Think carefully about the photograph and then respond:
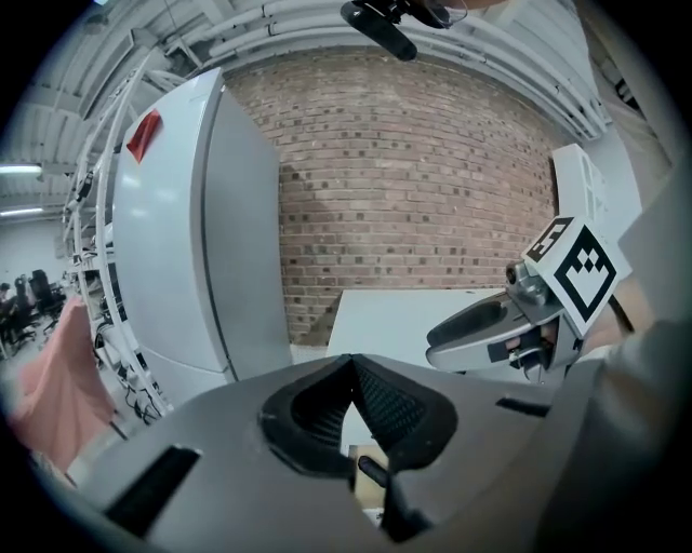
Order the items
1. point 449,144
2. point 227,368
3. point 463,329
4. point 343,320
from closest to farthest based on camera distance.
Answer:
point 463,329
point 227,368
point 343,320
point 449,144

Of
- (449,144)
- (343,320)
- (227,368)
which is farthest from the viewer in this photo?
(449,144)

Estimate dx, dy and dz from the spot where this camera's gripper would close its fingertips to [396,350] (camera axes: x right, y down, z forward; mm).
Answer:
(125, 157, 313)

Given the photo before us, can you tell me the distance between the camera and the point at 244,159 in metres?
0.441

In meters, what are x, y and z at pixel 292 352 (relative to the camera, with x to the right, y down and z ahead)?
(-0.378, 0.524, 1.013)

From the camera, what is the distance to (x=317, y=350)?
1.016 metres

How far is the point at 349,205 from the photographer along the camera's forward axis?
0.836 metres

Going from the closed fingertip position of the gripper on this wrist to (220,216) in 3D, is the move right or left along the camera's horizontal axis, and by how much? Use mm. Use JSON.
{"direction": "left", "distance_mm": 364}

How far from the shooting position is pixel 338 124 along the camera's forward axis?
73.3 cm

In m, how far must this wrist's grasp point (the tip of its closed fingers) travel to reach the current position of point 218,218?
0.493

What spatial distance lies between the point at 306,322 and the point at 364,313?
498 mm

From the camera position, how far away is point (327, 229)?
2.838 feet

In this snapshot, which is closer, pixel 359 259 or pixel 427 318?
pixel 427 318

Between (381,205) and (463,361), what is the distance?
849mm

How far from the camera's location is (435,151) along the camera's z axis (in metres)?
0.754

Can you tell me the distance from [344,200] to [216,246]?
656 mm

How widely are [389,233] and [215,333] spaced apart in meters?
0.860

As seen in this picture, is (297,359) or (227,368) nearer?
(227,368)

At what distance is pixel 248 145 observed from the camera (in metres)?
0.439

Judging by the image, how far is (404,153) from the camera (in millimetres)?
765

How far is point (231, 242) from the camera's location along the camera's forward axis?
43.7 cm

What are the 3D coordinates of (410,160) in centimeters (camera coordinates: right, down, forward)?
(34.6, -64.5, 77.3)

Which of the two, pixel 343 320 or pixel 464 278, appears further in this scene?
pixel 464 278

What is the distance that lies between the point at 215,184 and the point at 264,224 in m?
0.310

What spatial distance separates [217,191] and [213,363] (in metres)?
0.467

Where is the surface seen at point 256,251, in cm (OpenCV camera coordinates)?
(-36.0, -9.5, 59.1)

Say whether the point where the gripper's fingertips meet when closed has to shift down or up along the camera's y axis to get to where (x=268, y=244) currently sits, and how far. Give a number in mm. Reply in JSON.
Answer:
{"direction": "up", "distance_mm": 194}
